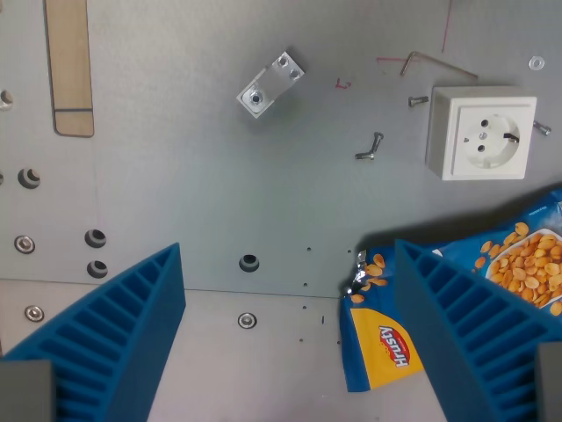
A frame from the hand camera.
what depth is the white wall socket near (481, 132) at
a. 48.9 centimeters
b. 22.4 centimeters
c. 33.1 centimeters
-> c.
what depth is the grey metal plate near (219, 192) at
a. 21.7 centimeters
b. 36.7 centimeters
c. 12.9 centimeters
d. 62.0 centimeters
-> b.
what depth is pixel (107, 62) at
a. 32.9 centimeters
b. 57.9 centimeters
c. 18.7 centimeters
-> a.
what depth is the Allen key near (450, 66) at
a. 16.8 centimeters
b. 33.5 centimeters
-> b.
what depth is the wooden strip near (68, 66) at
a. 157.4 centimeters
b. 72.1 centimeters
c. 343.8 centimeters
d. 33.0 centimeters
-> d.
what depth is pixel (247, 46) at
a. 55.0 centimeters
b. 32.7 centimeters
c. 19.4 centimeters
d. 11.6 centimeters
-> b.
